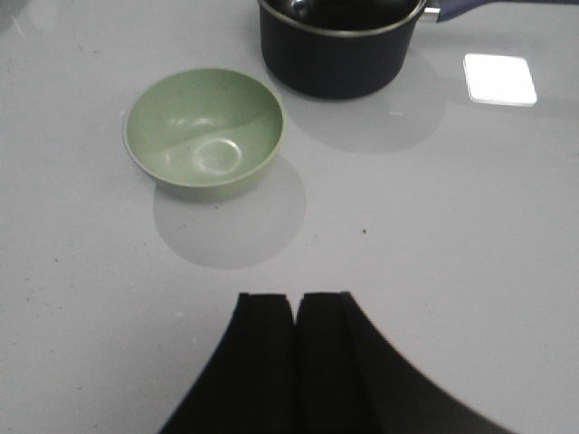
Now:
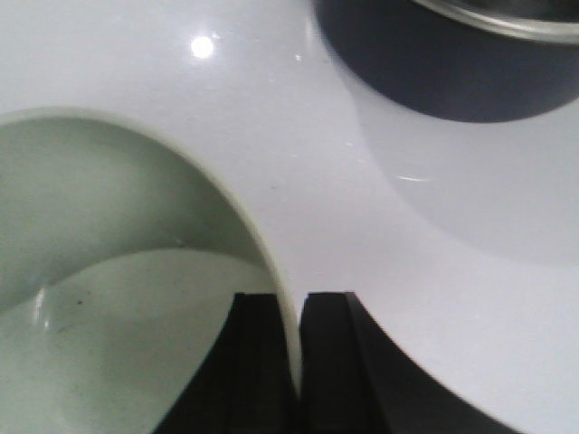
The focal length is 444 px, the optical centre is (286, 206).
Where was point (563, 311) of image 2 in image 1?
[372, 169]
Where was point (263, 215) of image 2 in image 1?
[232, 131]
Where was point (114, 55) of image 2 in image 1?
[165, 71]
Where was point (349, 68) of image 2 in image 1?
[275, 79]
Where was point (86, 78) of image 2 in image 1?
[150, 79]
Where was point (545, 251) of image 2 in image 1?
[363, 147]
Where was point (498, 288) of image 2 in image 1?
[342, 160]
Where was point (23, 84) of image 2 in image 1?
[119, 80]
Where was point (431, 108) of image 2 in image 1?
[310, 90]
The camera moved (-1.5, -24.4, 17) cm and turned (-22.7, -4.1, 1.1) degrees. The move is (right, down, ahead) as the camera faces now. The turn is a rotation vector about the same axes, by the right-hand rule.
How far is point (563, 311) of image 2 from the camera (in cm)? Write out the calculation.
Match in image 1: (372, 169)
Lens distortion: small
Corrected for the turn = (372, 169) rotated by (22.7, 4.1, -1.1) degrees = (416, -30)
Disparity in y = -30 − 311 = -341 px
Pixels from centre = -30 − 206 = -236 px
Depth = (focal length × move down − pixels from centre × move ahead) / disparity = (444 × (-24.4) − (-236) × 17) / (-341) = (-10833.6 − (-4012)) / (-341) = -6821.6 / (-341) = 20.0 cm
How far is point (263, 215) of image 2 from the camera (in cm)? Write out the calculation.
Match in image 1: (232, 131)
Lens distortion: small
Corrected for the turn = (232, 131) rotated by (22.7, 4.1, -1.1) degrees = (255, -72)
Disparity in y = -72 − 215 = -287 px
Pixels from centre = -72 − 206 = -278 px
Depth = (focal length × move down − pixels from centre × move ahead) / disparity = (444 × (-24.4) − (-278) × 17) / (-287) = (-10833.6 − (-4726)) / (-287) = -6107.6 / (-287) = 21.3 cm
